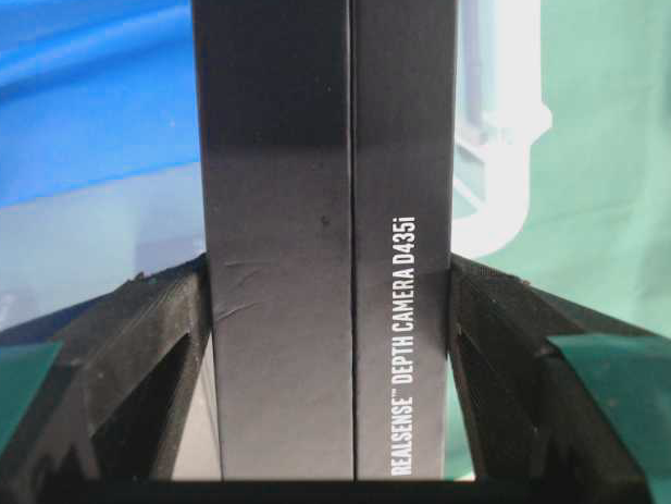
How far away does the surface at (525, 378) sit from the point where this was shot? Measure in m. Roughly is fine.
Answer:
The camera is 0.11 metres from the surface at (525, 378).
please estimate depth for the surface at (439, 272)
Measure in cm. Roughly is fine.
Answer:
Looks like 15 centimetres.
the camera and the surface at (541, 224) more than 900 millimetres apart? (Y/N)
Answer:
N
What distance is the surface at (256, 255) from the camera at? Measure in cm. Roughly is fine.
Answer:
15 centimetres, roughly.
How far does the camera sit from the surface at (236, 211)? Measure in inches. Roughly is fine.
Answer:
The depth is 6 inches.
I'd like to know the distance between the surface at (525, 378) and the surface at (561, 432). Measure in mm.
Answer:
Straight line: 14 millimetres.
